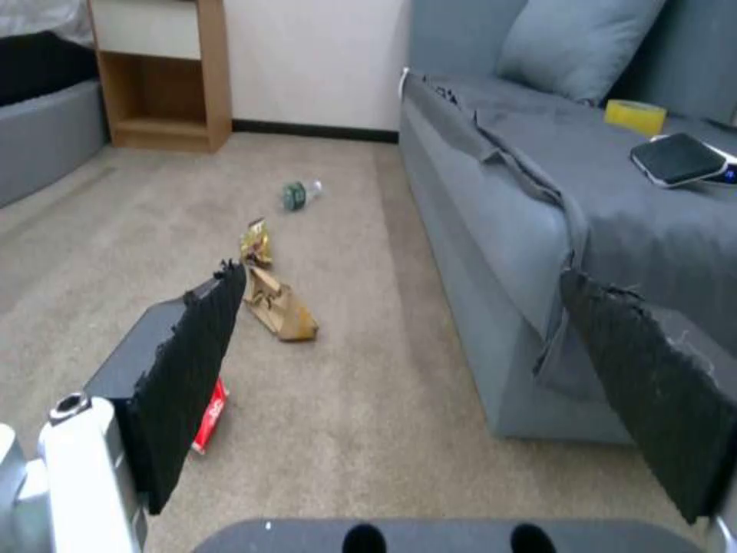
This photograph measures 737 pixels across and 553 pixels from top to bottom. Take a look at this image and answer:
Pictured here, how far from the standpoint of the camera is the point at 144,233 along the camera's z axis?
99.6cm

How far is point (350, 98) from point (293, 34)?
0.33m

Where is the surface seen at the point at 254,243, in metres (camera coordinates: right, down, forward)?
(-0.300, -0.068, 0.975)

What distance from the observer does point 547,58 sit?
1.18m

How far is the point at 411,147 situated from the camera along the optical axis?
4.336 feet

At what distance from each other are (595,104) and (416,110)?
1.662 ft

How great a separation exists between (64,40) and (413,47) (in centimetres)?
128.0

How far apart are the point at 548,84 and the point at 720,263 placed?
89.3cm

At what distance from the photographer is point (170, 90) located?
162.9cm

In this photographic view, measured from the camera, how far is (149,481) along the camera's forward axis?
0.256 ft

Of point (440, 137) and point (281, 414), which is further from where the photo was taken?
point (440, 137)

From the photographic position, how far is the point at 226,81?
1.68 meters

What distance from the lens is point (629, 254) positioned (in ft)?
1.36

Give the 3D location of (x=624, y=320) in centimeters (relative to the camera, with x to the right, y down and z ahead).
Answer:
(6.3, 0.8, 9.1)

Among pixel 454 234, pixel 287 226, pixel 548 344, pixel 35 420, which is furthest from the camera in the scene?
pixel 287 226

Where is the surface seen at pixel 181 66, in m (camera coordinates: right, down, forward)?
(-0.810, -0.685, 1.599)

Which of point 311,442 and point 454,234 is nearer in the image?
point 311,442

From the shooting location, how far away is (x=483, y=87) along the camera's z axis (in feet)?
3.69

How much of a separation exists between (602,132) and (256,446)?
796mm

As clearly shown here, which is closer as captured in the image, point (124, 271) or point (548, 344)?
point (548, 344)

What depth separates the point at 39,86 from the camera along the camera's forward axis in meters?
1.16

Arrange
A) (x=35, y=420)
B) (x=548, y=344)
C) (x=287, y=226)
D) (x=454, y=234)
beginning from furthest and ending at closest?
(x=287, y=226)
(x=454, y=234)
(x=35, y=420)
(x=548, y=344)

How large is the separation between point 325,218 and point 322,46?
86.0 cm
